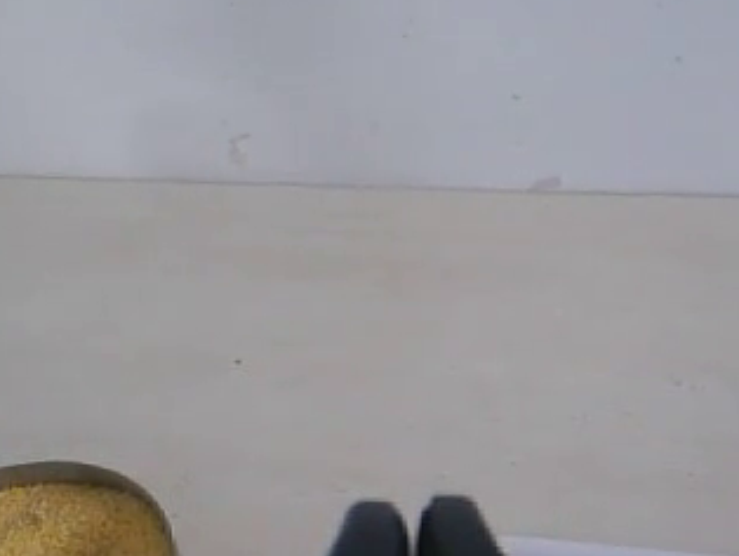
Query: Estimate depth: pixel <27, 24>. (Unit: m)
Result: around 0.777 m
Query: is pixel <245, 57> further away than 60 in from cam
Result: no
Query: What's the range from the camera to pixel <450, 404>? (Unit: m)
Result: around 0.574 m
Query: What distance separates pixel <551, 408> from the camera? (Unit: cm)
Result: around 55.6 cm
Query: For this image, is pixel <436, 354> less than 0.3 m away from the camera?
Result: no
